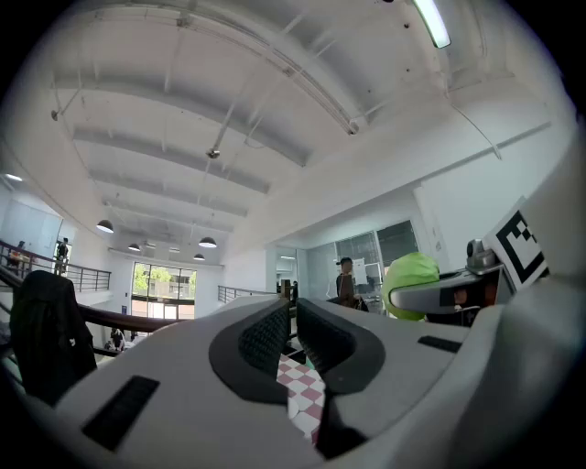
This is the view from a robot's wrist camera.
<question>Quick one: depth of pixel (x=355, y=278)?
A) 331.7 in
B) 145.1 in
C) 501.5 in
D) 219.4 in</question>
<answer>B) 145.1 in</answer>
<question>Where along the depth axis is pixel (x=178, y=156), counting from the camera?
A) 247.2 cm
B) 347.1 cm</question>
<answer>A) 247.2 cm</answer>
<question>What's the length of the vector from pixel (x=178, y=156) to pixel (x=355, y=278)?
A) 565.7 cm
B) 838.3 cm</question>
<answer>A) 565.7 cm</answer>
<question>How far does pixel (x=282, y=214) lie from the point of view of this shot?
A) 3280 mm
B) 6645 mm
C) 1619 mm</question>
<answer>A) 3280 mm</answer>
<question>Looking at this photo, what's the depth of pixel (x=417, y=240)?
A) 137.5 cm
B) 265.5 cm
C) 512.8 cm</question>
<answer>B) 265.5 cm</answer>
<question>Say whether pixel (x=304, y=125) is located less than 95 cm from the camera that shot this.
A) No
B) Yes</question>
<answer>A) No</answer>
